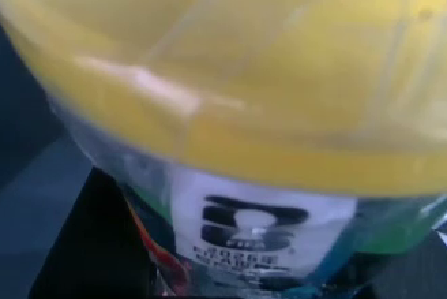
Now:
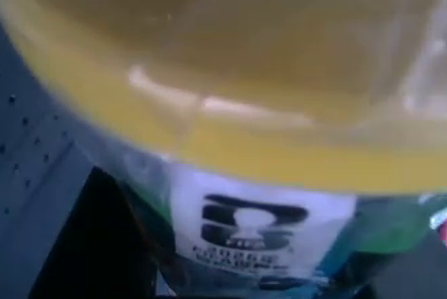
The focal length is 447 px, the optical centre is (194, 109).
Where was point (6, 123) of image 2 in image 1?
out of view
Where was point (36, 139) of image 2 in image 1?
out of view
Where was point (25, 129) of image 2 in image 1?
out of view
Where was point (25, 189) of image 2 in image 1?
out of view
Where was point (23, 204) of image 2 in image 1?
out of view
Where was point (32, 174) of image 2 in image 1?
out of view
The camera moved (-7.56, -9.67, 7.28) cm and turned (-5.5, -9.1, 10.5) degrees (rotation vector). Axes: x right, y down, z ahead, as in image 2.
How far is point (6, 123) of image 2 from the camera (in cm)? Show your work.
Match in image 1: out of view, so can't triangulate
Estimated depth ≈ 30.1 cm
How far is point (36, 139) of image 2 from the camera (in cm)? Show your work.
Match in image 1: out of view, so can't triangulate
Estimated depth ≈ 33.6 cm
